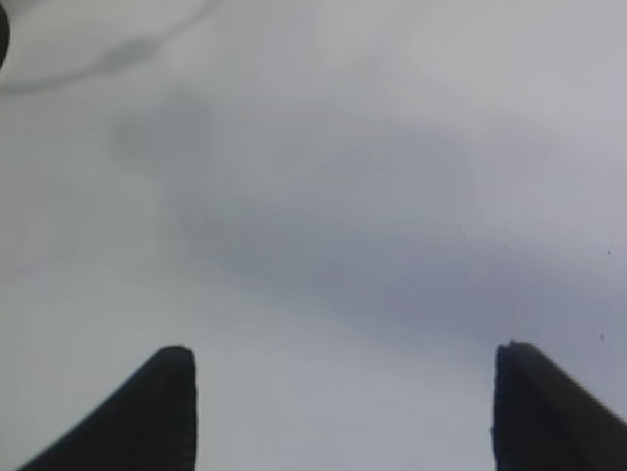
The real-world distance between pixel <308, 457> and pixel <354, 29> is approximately 20.2 cm.
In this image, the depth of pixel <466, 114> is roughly 32.6 cm.
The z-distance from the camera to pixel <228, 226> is 34.3 cm.
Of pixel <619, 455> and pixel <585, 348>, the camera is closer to pixel <619, 455>.
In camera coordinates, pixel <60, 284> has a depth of 36.0 cm.
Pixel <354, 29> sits 35.1 cm from the camera.
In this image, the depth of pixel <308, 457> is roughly 30.8 cm.
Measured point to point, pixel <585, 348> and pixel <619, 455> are 22.0 cm apart.
